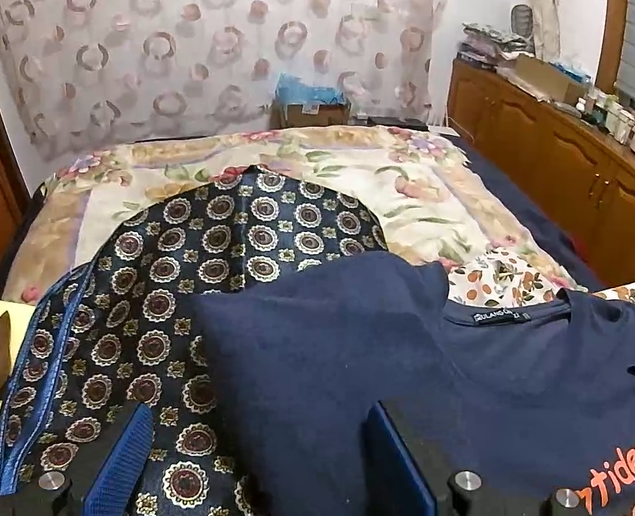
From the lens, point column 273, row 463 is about 0.09 meters away.
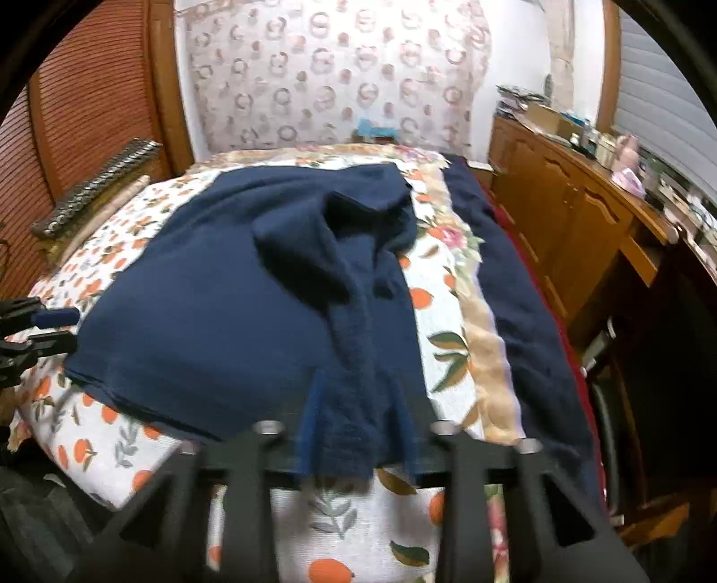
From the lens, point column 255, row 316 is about 0.17 meters away.
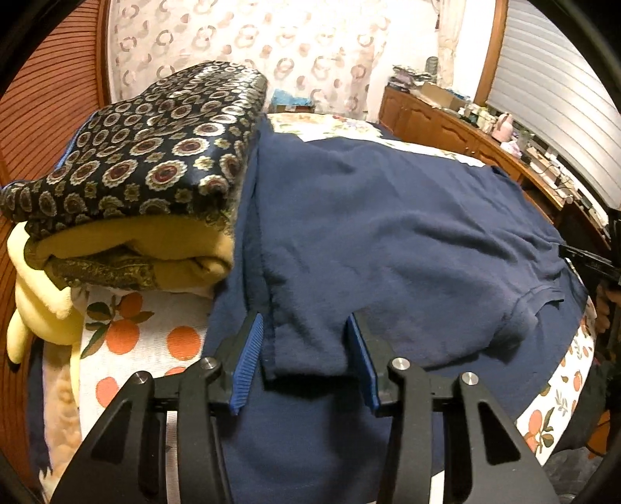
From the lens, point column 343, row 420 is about 0.10 meters away.
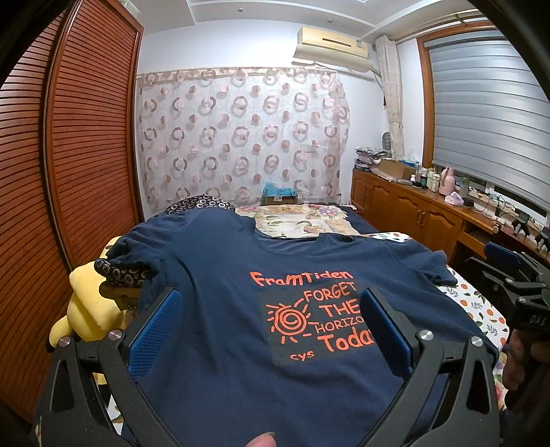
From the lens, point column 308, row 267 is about 0.39 meters away.
